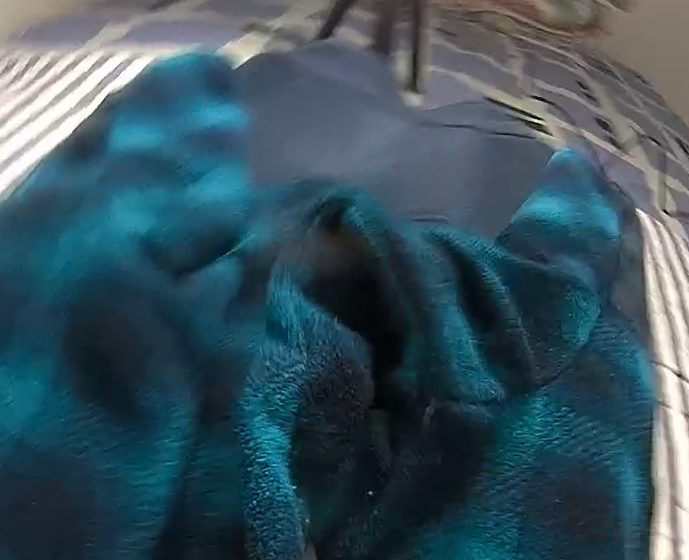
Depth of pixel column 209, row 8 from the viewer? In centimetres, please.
It's about 56 centimetres away.

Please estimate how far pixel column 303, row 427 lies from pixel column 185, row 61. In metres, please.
I get 0.22 metres.

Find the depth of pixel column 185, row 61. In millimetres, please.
Pixel column 185, row 61 sits about 257 millimetres away.

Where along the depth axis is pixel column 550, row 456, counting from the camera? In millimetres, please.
I'd estimate 146 millimetres.

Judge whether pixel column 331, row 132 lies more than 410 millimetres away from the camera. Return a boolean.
false

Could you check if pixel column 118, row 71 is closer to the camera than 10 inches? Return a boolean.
false

